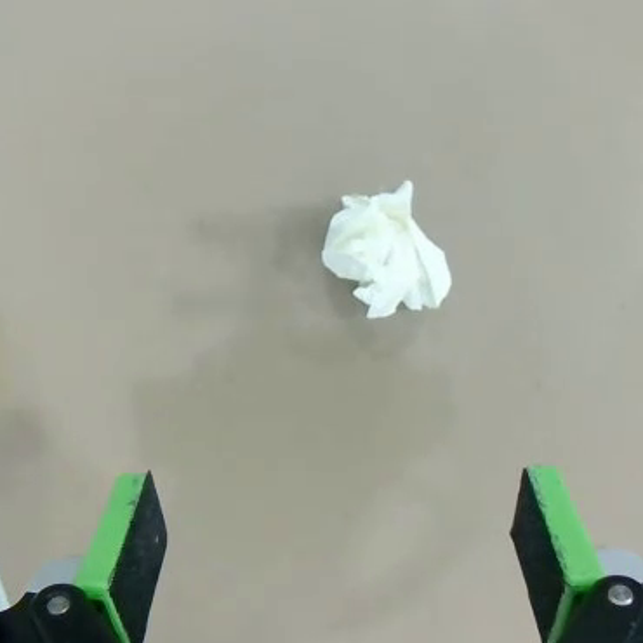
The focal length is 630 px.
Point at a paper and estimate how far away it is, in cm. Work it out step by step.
Position in the image: (376, 247)
Opposite edges: (368, 198), (396, 309)
Size in pixels = √((396 - 368)² + (309 - 198)²) = 114 px
Physical size ≈ 5.4 cm
Depth = focal length × physical size / size in pixels = 630 × 5.4 / 114 = 29.8 cm
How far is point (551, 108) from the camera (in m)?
0.332
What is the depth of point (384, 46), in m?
0.319
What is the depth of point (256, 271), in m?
0.312
